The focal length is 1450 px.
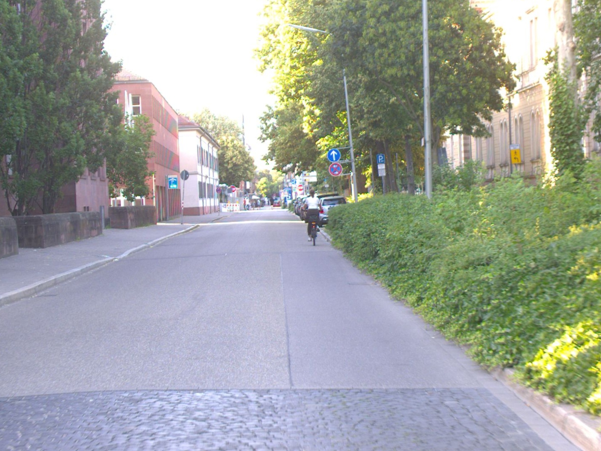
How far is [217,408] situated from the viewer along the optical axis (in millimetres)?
11320

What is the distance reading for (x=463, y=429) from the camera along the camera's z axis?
10313 millimetres

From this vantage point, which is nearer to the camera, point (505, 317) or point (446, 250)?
point (505, 317)

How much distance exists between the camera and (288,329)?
18.0 m

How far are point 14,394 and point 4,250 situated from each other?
80.0ft

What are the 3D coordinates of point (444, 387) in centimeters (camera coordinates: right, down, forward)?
(123, 137, 1240)

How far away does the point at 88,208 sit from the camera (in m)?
59.5

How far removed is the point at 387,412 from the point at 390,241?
1720 cm

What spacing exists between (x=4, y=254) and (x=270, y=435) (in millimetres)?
27479

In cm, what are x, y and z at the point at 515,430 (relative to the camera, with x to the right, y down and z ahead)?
(150, 141, 1010)

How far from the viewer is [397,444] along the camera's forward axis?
9.71 metres

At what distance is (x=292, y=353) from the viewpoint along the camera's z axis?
49.8 ft

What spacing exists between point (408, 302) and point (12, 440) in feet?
37.7

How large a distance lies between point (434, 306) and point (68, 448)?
372 inches

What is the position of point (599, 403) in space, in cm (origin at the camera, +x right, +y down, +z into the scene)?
(195, 115, 948)

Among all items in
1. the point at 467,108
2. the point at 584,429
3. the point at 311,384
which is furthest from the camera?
the point at 467,108

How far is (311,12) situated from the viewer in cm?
7962

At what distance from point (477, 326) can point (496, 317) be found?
418 millimetres

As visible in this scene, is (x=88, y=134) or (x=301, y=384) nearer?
(x=301, y=384)

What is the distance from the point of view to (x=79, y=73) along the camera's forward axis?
51992 mm

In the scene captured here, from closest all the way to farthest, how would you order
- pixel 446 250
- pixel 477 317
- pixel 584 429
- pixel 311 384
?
pixel 584 429, pixel 311 384, pixel 477 317, pixel 446 250

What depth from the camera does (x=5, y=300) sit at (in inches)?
980

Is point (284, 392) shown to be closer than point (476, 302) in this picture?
Yes
